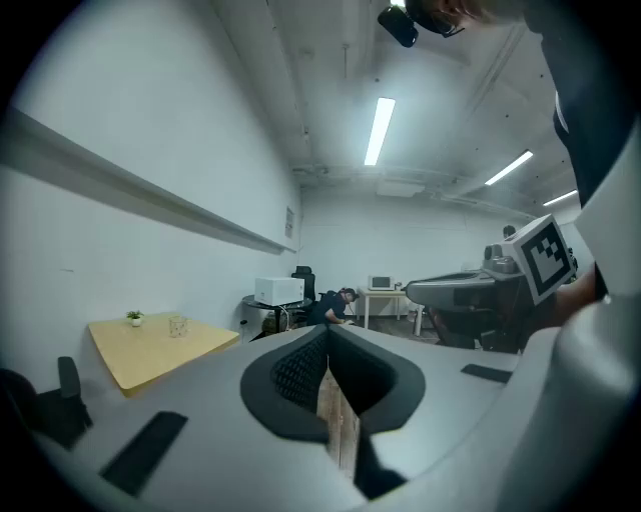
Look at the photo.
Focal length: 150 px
Depth of the spot at pixel <226, 241> from the viewer? (Unit: metres) A rough figure will do. Format: JSON
Answer: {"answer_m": 1.4}
Now find how far the spot at pixel <331, 138> is from the spot at pixel <259, 182>. (Unit: metres) A rough figure will do. Format: JSON
Answer: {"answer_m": 1.4}
Given the spot at pixel <254, 270> and the spot at pixel <280, 177>, return the one closer to the camera. Format: JSON
Answer: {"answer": "spot at pixel <254, 270>"}
The spot at pixel <245, 152> — depth? (Unit: metres) A rough figure will do. Format: JSON
Answer: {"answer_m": 1.3}
depth check: the spot at pixel <259, 182> vs the spot at pixel <331, 138>, which is farther
Format: JSON
Answer: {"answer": "spot at pixel <331, 138>"}
distance the spot at pixel <254, 270> and the spot at pixel <412, 143>
(Unit: metres) A rough figure will do. Format: JSON
Answer: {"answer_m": 3.2}
What distance is there between the spot at pixel <226, 241> and the spot at pixel <280, 177>? (Unit: metres) A rough figure will do. Format: JSON
Answer: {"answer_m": 1.5}
How far off is the spot at pixel <412, 143> from whoever took this picture? (Unit: metres) A rough figure will do. Format: JSON
Answer: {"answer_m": 1.9}
